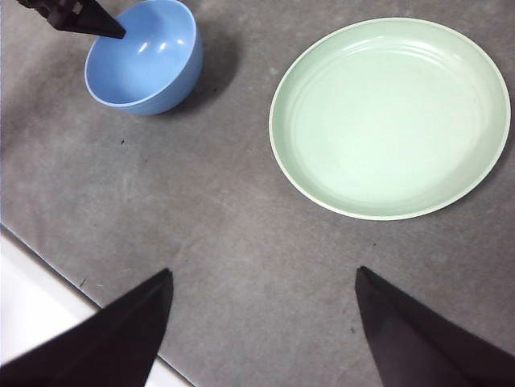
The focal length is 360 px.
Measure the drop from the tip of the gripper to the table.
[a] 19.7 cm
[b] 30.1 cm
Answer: a
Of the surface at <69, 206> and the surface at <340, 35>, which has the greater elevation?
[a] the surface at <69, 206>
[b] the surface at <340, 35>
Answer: b
